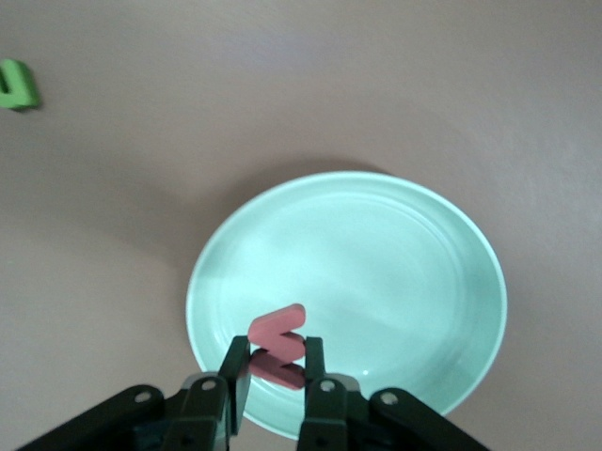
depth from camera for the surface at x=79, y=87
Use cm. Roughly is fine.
21
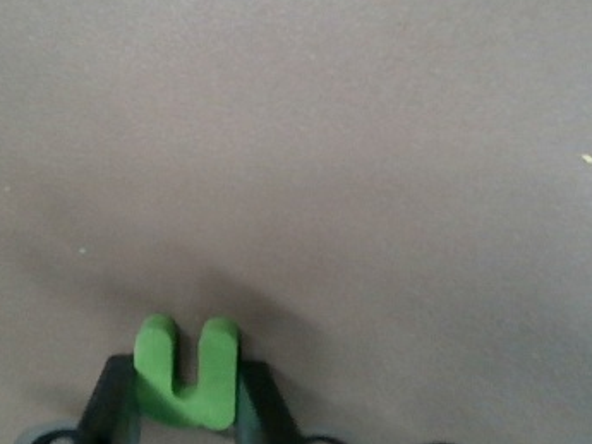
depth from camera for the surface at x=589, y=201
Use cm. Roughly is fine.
15
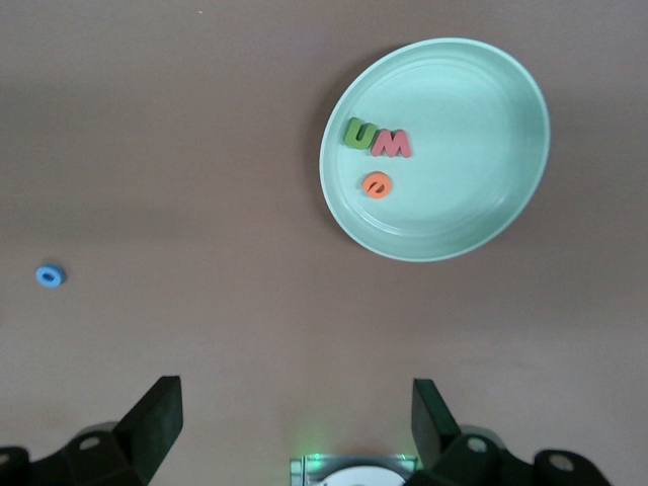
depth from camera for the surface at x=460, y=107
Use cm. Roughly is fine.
34
